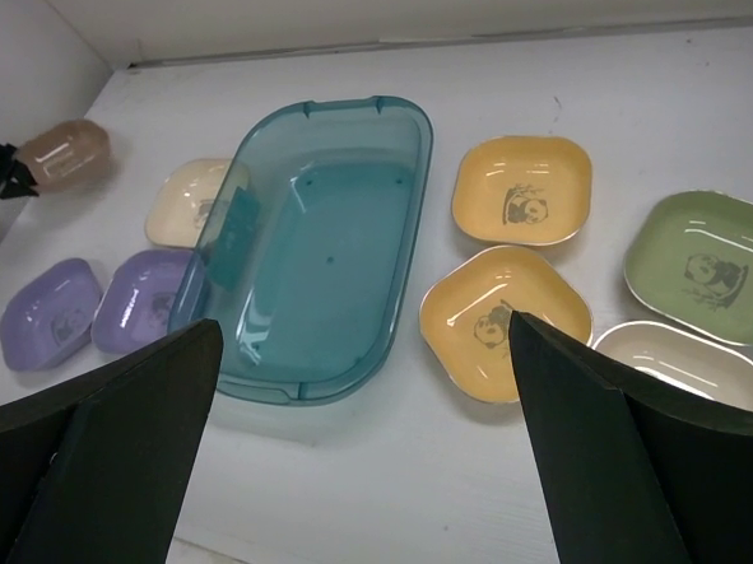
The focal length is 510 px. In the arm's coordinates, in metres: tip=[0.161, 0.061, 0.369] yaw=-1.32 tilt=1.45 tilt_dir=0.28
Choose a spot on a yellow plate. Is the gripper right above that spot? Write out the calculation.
Yellow plate: pixel (465, 310)
Spot straight below the gripper: (490, 496)
Gap right in the image ≈ -0.002 m
Gap up in the image ≈ 0.177 m
Image right, in the arm's axes = (cos(yaw), sin(yaw)) = (cos(-1.32), sin(-1.32)) = (0.248, -0.969)
Image up, in the arm's axes = (-sin(yaw), cos(yaw)) = (0.969, 0.248)
Move = gap right × image right + gap up × image up = -0.002 × (0.248, -0.969) + 0.177 × (0.969, 0.248) = (0.171, 0.046) m
New position = tip + move = (0.161, 0.061) + (0.171, 0.046) = (0.332, 0.107) m
Length of the move = √(0.171² + 0.046²) = 0.177 m
Lined up (within 0.02 m)? 0.177 ≥ 0.02, so no
